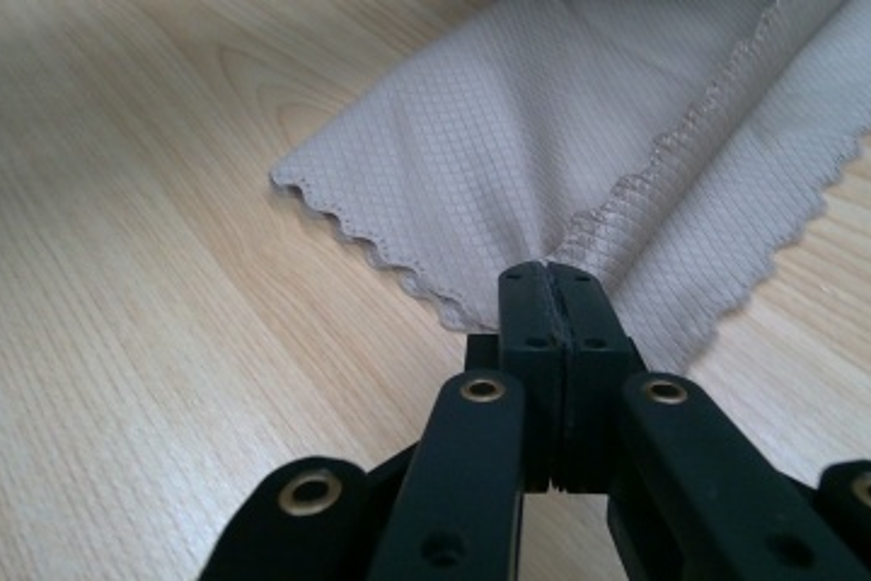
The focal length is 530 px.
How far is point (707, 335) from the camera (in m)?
0.109
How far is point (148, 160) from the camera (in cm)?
16.2
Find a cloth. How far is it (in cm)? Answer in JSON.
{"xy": [615, 139], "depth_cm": 15.8}
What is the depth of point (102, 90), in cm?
18.2
